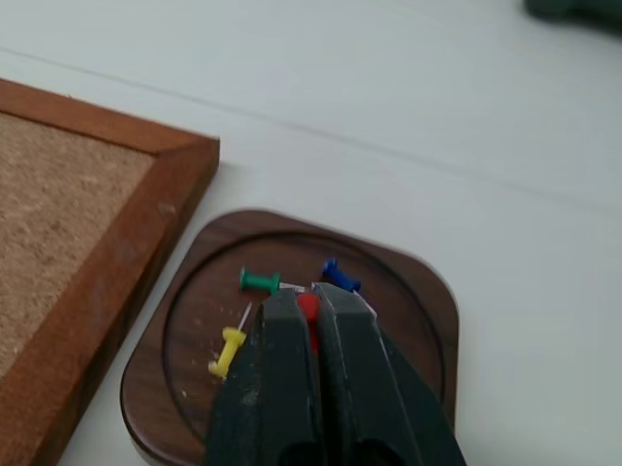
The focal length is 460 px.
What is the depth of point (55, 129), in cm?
17.7
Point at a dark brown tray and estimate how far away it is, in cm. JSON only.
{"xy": [410, 286], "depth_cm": 15.0}
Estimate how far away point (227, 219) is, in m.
0.159
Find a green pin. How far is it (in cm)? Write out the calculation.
Position in the image: (258, 281)
Edge pixels: (239, 278), (279, 283)
Size in pixels = √((279 - 239)² + (283 - 278)²) = 40 px
Actual size ≈ 1.3 cm
Distance = focal length × actual size / size in pixels = 460 × 1.3 / 40 = 14.9 cm
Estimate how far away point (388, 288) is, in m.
0.148
